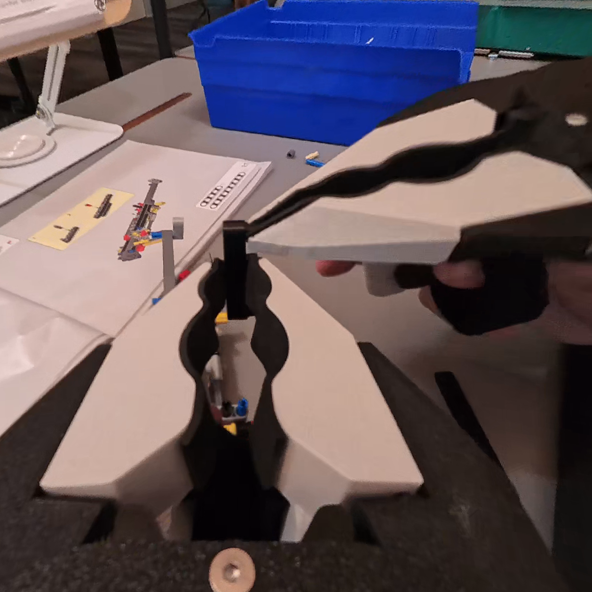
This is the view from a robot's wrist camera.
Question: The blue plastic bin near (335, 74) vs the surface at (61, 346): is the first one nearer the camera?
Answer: No.

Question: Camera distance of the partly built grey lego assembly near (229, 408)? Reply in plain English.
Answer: Looks like 180 mm.

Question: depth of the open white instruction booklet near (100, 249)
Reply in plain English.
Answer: Maybe 302 mm.

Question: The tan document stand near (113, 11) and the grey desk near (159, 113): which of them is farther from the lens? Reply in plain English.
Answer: Probably the grey desk.

